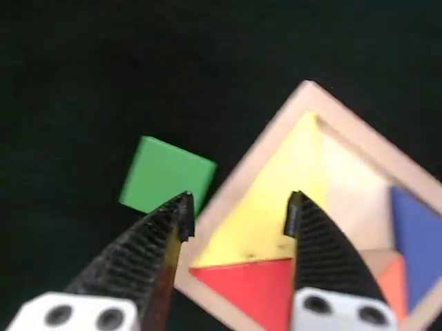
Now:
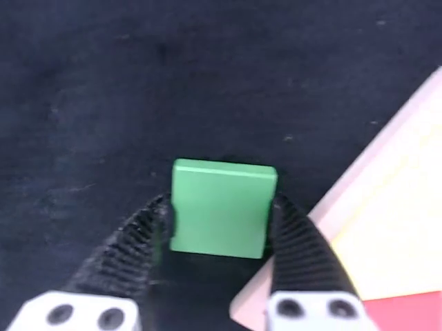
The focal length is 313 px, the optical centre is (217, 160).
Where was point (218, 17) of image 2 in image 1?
[167, 46]
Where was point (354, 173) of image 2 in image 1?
[255, 158]
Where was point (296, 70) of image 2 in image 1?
[217, 84]
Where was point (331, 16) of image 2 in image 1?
[239, 52]
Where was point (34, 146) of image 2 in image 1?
[23, 124]
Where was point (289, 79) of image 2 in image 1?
[212, 90]
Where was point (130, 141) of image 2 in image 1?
[96, 125]
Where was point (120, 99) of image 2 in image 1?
[94, 94]
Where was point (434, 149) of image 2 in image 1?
[308, 144]
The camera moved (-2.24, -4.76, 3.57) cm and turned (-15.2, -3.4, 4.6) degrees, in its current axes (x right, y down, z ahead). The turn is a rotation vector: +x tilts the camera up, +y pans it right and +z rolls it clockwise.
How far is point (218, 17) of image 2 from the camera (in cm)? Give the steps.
Match in image 1: (167, 46)
Lens distortion: small
With the camera's turn undone = (167, 46) rotated by (15.2, 3.4, -4.6) degrees = (166, -55)
Shift in y = -55 - 17 = -72 px
Pixels from centre = -55 - 160 = -215 px
Depth = (focal length * move down - pixels from centre * move ahead) / shift = (313 * (-4.76) - (-215) * 3.57) / (-72) = (-1489.88 - (-767.55)) / (-72) = -722.33 / (-72) = 10.0 cm
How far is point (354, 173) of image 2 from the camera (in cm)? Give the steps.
Match in image 1: (255, 158)
Lens distortion: small
With the camera's turn undone = (255, 158) rotated by (15.2, 3.4, -4.6) degrees = (272, 68)
Shift in y = 68 - 173 = -105 px
Pixels from centre = 68 - 160 = -92 px
Depth = (focal length * move down - pixels from centre * move ahead) / shift = (313 * (-4.76) - (-92) * 3.57) / (-105) = (-1489.88 - (-328.44)) / (-105) = -1161.44 / (-105) = 11.1 cm
